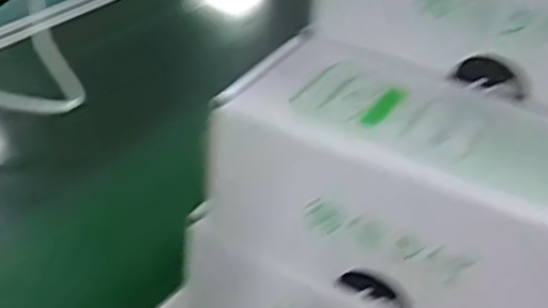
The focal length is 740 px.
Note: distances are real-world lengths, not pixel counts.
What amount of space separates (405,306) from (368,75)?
0.365 ft

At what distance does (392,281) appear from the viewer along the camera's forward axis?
0.333 metres

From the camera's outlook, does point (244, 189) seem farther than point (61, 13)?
No

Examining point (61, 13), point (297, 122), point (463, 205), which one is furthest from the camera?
point (61, 13)

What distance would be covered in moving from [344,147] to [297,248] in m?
0.060

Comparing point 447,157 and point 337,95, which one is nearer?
point 447,157

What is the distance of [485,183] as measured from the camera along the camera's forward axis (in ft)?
0.991

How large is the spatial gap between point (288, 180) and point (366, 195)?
0.126ft

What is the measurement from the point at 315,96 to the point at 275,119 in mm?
26

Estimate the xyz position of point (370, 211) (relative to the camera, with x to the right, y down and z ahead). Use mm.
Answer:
(42, 25, 321)

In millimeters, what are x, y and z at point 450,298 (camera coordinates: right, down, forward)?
(76, 63, 322)

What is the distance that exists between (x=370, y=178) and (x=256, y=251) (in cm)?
8.1

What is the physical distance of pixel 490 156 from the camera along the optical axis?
31.6 centimetres

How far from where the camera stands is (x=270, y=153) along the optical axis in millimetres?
336

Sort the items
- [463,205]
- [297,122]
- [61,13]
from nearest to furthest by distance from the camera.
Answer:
[463,205]
[297,122]
[61,13]

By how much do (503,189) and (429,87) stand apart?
75mm

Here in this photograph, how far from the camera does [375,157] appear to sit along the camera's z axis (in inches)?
12.42

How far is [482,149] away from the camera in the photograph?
1.047ft

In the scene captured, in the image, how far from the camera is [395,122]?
330 millimetres

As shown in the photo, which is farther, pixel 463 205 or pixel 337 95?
pixel 337 95

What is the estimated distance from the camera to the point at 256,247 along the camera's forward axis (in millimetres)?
365

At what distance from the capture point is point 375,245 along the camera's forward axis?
0.328 m

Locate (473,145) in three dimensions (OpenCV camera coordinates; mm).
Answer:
(85, -3, 320)
